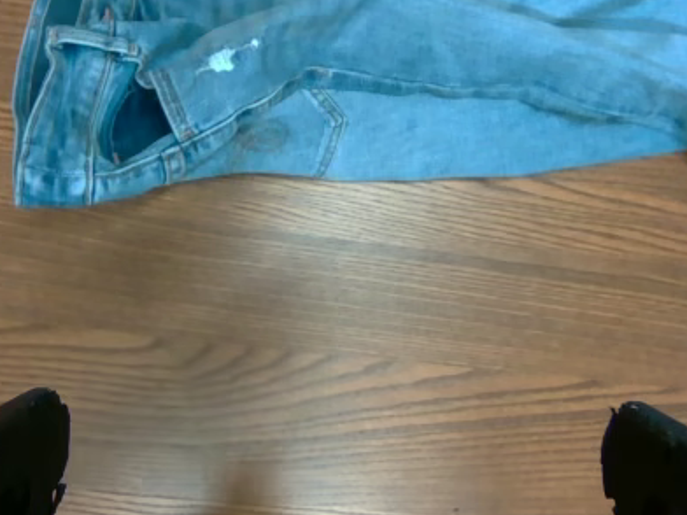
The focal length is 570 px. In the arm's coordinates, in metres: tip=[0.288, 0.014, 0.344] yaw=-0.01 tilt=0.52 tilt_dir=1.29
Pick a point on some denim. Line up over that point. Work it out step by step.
Denim: pixel (347, 42)
Where the gripper would land: (269, 281)
Offset right in the picture ≈ 0.049 m
Offset up in the picture ≈ 0.170 m
Picture right, in the arm's axes = (cos(yaw), sin(yaw)) = (cos(-0.01), sin(-0.01)) = (1.000, -0.010)
Picture up, in the arm's axes = (-sin(yaw), cos(yaw)) = (0.010, 1.000)
Move = offset right × picture right + offset up × picture up = 0.049 × (1.000, -0.010) + 0.170 × (0.010, 1.000) = (0.051, 0.170) m
Target = tip + move = (0.288, 0.014) + (0.051, 0.170) = (0.339, 0.184) m
Distance to move = √(0.051² + 0.170²) = 0.177 m
Lined up already (within 0.02 m)? 0.177 ≥ 0.02, so no
